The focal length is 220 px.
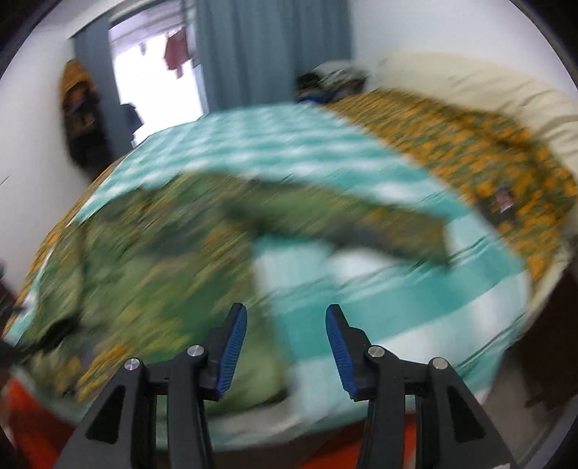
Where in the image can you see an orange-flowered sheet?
(469, 144)

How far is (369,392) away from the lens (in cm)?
6.4

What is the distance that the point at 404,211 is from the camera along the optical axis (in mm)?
386

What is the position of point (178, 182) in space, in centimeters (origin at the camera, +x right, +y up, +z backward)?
(-28.2, 17.4, -52.6)

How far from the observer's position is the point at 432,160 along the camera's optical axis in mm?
567

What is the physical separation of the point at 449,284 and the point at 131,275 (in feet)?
1.626

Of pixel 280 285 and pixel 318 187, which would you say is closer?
pixel 280 285

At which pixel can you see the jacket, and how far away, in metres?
(143, 260), 0.324 metres

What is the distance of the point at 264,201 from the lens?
0.400 m

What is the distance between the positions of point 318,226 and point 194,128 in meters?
1.212

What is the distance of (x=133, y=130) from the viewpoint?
2.135m

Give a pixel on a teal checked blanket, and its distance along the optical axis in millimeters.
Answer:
[396,289], 273 millimeters

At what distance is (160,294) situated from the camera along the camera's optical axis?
0.884ft

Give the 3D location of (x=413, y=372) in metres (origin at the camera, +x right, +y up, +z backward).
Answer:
(0.050, -0.048, -0.066)

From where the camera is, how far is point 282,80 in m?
1.832

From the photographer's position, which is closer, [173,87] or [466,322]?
[466,322]

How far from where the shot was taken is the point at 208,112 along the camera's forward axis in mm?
2041

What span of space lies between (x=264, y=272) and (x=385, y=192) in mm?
349

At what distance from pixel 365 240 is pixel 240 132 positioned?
0.869 m

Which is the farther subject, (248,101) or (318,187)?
(248,101)
